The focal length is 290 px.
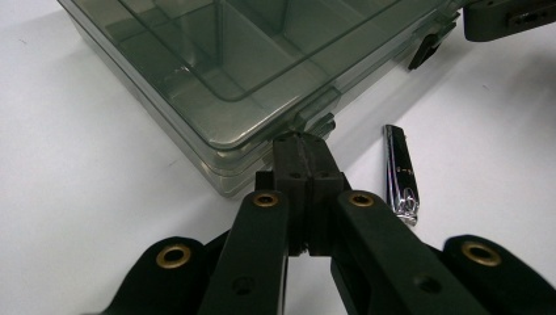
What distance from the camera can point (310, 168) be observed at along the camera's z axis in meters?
0.084

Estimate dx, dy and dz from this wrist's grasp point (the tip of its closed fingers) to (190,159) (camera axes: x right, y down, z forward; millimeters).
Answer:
(-49, -1, 17)

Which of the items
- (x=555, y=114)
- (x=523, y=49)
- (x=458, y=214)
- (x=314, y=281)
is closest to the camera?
(x=314, y=281)

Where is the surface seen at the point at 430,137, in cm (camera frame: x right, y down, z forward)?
(8.7, -1.2, 16.2)

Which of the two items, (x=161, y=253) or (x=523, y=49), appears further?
(x=523, y=49)

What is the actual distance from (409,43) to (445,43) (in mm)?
75

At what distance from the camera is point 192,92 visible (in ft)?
0.305

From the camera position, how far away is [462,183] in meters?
0.151

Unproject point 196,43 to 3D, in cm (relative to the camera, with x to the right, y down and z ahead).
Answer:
(-3.8, -5.3, 13.2)

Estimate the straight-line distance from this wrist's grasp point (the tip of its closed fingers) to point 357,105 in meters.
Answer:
0.071

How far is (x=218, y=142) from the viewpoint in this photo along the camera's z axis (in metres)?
0.087

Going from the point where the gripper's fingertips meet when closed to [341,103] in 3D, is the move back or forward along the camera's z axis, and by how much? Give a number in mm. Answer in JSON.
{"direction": "forward", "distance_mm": 37}

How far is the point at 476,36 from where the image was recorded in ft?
0.529

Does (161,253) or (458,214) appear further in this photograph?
(458,214)

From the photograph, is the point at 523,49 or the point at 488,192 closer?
the point at 488,192

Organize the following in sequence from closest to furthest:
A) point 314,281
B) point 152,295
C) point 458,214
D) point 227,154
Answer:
point 152,295 < point 227,154 < point 314,281 < point 458,214

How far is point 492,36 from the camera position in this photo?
15.8 cm

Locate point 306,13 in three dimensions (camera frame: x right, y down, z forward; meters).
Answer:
(0.015, -0.078, 0.155)

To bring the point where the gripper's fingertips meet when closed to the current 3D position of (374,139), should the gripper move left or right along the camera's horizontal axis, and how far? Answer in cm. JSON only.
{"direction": "right", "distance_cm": 4.3}

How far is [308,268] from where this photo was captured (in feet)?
0.389

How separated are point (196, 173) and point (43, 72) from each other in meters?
0.095

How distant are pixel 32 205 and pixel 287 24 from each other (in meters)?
0.154

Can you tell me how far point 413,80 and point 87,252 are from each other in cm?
19.6

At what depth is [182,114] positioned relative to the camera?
0.089 meters

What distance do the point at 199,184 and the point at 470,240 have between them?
0.102 m

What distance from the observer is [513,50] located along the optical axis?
216mm

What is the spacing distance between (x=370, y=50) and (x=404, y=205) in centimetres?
6.8
